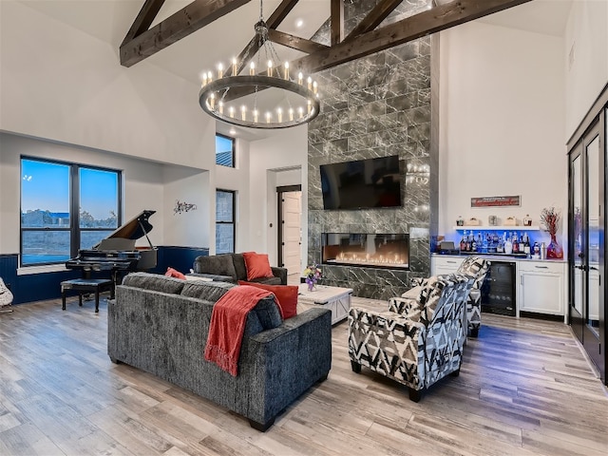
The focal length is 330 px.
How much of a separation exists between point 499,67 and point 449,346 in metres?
5.27

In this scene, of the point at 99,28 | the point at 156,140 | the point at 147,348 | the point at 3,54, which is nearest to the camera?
the point at 147,348

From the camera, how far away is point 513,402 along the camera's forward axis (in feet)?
8.66

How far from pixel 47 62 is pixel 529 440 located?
23.5 ft

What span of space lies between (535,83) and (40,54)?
7.74 metres

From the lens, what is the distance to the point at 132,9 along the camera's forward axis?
5527 mm

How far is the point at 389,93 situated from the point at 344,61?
1075 millimetres

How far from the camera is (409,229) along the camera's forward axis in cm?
603

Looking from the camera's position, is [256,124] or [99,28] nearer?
[256,124]

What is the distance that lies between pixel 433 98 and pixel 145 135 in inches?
212

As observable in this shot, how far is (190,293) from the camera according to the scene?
8.85 ft

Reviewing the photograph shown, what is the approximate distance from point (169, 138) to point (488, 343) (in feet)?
21.4

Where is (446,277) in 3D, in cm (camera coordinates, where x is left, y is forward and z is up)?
(-115, 265, -40)

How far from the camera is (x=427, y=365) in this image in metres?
2.65

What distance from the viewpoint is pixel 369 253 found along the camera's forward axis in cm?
681

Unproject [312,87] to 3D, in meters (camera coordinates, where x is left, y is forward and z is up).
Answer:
(-0.10, 4.05, 1.72)

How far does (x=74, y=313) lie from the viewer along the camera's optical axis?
521 cm

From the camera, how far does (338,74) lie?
6816 mm

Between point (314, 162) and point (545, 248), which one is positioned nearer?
point (545, 248)

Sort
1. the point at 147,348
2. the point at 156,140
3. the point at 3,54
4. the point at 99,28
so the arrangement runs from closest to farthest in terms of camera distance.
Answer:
the point at 147,348, the point at 3,54, the point at 99,28, the point at 156,140

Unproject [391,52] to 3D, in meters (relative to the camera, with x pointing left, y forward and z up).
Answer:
(-1.64, 6.16, 3.27)

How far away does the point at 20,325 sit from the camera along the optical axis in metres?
4.50

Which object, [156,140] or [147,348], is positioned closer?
[147,348]
